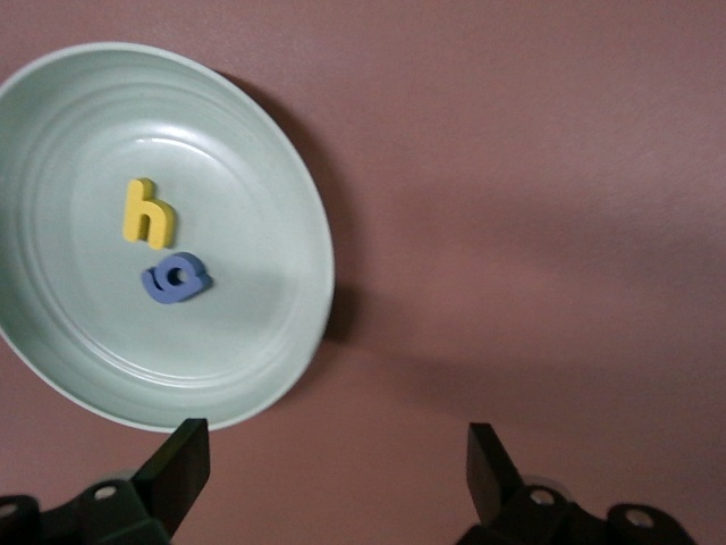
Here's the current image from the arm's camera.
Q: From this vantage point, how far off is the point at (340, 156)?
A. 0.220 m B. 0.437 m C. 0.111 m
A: A
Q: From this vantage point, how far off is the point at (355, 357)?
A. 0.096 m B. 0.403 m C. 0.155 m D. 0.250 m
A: D
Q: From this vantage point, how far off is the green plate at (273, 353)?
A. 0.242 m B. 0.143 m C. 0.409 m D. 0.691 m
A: A
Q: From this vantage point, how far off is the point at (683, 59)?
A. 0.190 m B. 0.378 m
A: A
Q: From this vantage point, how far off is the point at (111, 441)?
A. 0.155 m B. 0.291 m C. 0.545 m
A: B
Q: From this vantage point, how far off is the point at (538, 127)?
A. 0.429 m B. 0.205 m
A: B
